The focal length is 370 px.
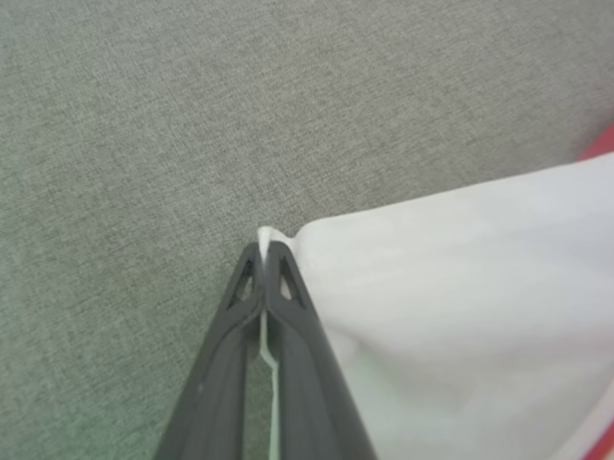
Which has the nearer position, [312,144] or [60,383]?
[60,383]

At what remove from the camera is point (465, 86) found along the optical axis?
0.527ft

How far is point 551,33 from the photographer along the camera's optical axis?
18.8cm

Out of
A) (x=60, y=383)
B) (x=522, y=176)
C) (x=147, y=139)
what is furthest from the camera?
(x=522, y=176)

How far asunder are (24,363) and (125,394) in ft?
0.097

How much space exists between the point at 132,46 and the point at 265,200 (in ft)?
0.265

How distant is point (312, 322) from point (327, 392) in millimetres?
17

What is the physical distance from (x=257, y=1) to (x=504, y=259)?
0.140 metres

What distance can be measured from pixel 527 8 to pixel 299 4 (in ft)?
0.381

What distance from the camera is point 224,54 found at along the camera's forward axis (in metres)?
0.139

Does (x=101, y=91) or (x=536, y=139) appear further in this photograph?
(x=536, y=139)

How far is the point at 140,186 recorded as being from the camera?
4.43 inches

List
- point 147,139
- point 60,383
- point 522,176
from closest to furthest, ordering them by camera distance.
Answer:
point 60,383 < point 147,139 < point 522,176

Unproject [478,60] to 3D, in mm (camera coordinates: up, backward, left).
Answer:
(74, -168, -74)

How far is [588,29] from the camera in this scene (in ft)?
0.646

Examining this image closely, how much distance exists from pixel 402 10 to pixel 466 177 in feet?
0.277

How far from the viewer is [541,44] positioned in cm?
18.2

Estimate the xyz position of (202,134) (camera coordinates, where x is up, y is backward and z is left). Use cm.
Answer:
(3.3, -12.4, 3.6)

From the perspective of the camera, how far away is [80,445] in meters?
0.086

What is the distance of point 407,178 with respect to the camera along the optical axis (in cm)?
13.8

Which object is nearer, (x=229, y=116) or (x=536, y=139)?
(x=229, y=116)

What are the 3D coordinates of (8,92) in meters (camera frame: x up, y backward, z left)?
(0.048, -0.114, 0.103)

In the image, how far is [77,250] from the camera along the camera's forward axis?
0.101m
